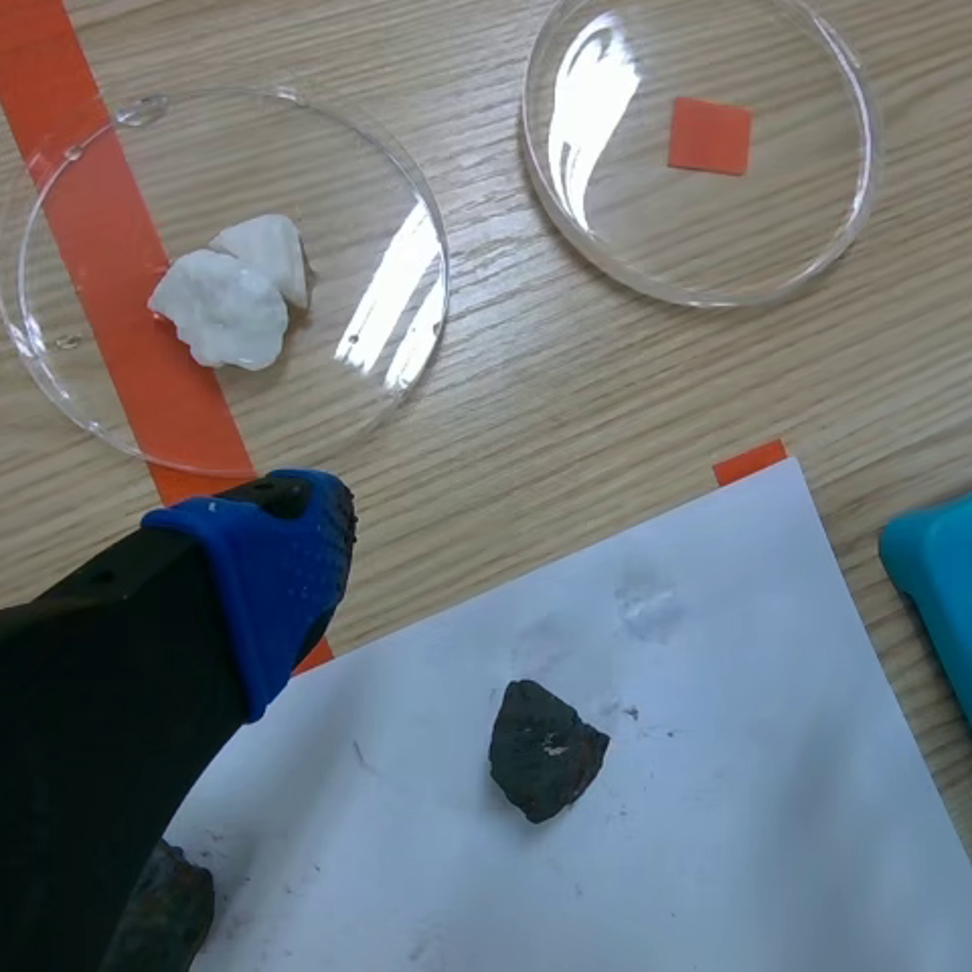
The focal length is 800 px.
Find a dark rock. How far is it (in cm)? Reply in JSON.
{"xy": [543, 748], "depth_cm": 16.4}
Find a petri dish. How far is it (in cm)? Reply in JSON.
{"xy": [53, 304], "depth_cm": 17.6}
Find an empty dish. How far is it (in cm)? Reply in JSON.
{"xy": [823, 203], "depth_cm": 21.5}
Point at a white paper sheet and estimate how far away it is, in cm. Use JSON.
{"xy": [742, 853], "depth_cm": 18.5}
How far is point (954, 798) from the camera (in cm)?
19.7
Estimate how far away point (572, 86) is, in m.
0.207
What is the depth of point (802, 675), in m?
0.194
